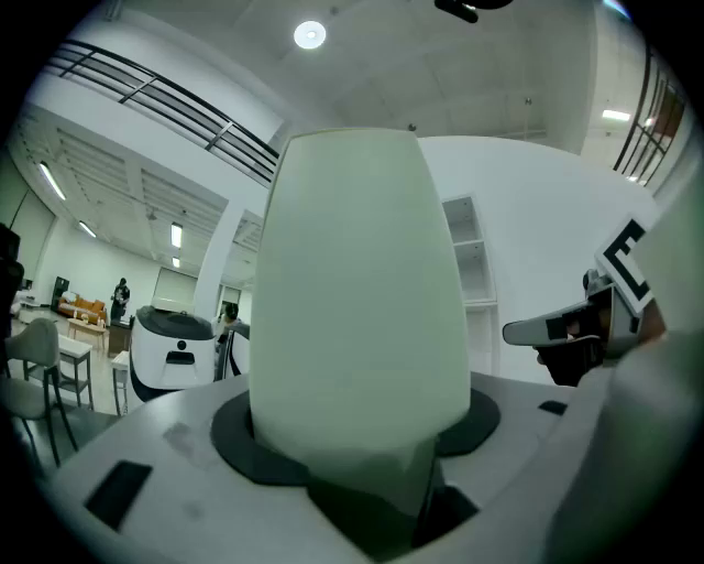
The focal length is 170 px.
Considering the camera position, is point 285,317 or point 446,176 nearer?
point 285,317

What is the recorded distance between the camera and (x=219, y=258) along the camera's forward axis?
4.792ft

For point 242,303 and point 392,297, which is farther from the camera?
point 242,303

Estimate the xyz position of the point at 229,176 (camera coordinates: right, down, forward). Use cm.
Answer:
(-146.3, -122.2, 148.5)

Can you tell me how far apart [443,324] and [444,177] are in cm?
159.8

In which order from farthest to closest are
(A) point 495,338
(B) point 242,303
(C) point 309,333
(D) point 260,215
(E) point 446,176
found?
1. (B) point 242,303
2. (D) point 260,215
3. (E) point 446,176
4. (A) point 495,338
5. (C) point 309,333

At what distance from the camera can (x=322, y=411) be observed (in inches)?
2.07

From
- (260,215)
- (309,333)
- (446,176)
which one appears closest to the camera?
(309,333)

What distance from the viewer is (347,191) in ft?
0.255

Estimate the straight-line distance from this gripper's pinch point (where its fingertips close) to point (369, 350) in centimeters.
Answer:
5.8

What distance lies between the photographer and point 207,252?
135.2cm

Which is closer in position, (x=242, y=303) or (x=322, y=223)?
(x=322, y=223)

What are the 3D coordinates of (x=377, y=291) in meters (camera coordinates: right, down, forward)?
(0.009, 0.004, 0.065)

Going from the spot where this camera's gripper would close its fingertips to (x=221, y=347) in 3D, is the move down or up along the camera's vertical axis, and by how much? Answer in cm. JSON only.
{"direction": "down", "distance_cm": 48.8}

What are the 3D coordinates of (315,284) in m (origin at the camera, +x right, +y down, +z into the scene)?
(-0.016, 0.002, 0.066)

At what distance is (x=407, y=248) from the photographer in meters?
0.069

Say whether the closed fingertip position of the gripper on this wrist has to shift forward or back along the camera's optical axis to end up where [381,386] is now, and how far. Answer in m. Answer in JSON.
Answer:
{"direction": "back", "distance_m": 0.055}

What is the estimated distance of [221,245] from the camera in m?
1.481

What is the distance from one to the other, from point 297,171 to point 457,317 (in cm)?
10.9

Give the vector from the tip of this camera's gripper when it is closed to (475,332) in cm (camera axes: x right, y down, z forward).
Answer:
(67.4, 23.4, 68.1)

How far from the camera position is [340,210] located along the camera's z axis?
0.245ft

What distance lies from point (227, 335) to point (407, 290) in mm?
1567

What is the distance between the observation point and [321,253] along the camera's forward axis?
69 mm

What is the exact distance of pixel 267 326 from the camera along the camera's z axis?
0.202 feet

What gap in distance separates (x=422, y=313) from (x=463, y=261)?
1.111 m

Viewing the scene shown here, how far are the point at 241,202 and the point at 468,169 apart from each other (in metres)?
2.348

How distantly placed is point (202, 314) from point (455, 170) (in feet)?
8.772
